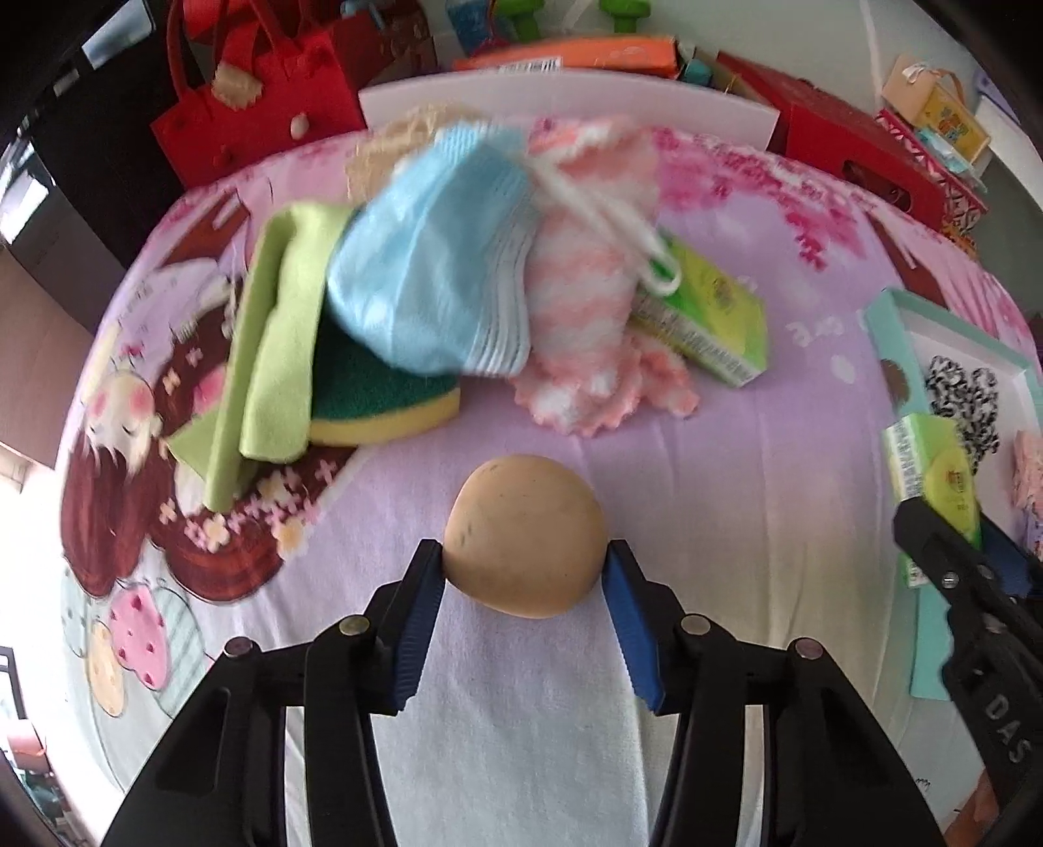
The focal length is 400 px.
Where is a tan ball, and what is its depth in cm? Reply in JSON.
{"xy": [527, 536], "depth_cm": 10.6}
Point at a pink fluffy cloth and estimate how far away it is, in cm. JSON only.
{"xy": [592, 369], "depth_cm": 13.2}
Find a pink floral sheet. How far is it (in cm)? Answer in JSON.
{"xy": [755, 504], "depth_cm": 13.8}
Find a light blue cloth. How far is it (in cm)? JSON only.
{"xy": [440, 307], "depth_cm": 10.5}
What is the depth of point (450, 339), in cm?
10.9
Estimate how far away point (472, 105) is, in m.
0.26
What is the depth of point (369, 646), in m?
0.07
